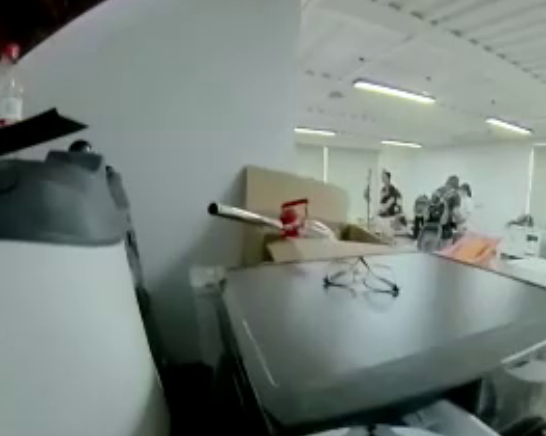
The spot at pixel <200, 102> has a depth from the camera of 1.581 m.
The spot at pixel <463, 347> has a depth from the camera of 0.281 m.
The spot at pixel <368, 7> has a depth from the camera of 2.508 m.
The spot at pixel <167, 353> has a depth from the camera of 1.622 m.
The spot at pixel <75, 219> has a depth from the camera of 0.341 m.
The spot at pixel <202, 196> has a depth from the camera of 1.644 m.
